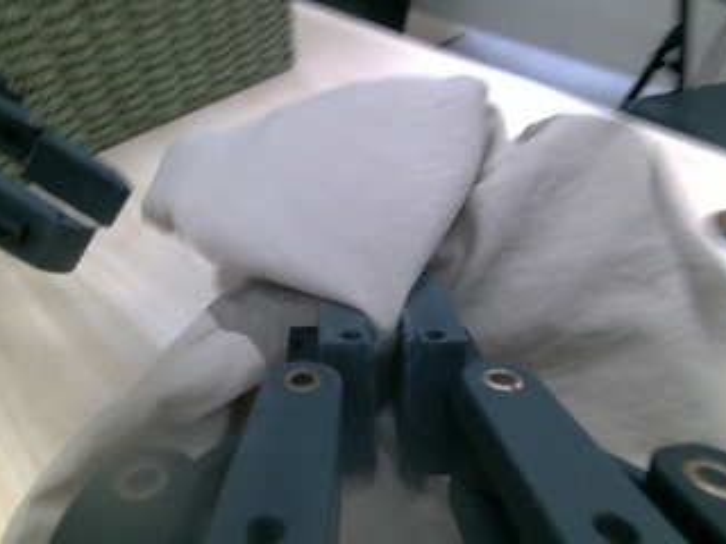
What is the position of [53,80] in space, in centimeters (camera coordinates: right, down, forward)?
(-19.5, -12.1, 29.5)

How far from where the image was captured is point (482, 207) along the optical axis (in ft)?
0.405

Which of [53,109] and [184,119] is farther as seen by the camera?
[184,119]

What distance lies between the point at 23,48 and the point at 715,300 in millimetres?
349

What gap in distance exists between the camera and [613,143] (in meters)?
0.140

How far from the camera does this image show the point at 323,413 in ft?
0.208

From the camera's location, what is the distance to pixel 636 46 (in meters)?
1.349

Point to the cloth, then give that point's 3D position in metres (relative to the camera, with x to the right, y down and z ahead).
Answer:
(348, 191), at (-0.004, -0.019, 0.116)

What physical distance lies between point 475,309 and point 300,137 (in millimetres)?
67

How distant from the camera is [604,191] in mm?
131

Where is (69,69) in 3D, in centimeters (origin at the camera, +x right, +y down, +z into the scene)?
(-18.7, -12.9, 29.9)

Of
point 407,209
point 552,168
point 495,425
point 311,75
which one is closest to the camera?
point 495,425

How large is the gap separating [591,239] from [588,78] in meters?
1.598

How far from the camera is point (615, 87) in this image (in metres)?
1.453

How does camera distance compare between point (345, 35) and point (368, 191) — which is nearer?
point (368, 191)

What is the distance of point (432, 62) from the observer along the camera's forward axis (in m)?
0.461

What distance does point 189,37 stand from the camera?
35.1 cm

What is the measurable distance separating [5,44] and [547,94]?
394 mm
